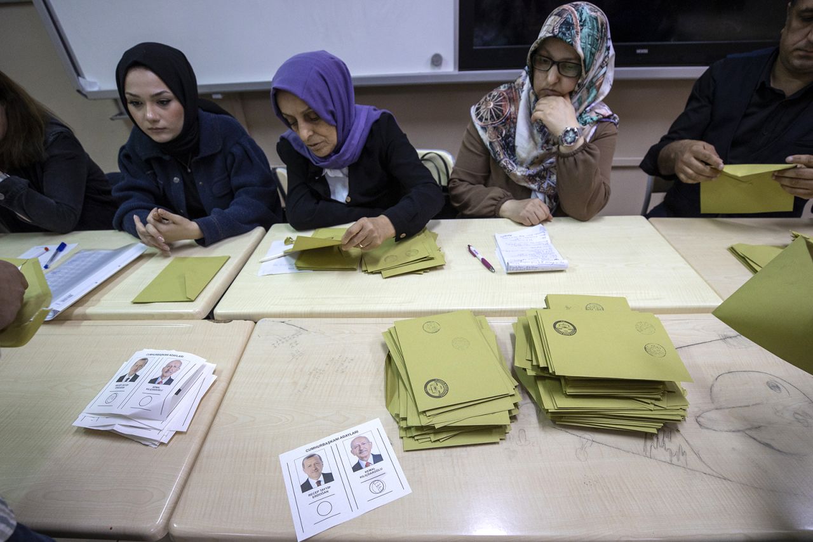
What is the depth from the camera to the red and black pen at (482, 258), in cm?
116.3
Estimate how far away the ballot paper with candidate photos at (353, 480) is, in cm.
65.4
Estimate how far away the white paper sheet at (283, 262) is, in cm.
122.2
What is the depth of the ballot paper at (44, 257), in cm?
136.3
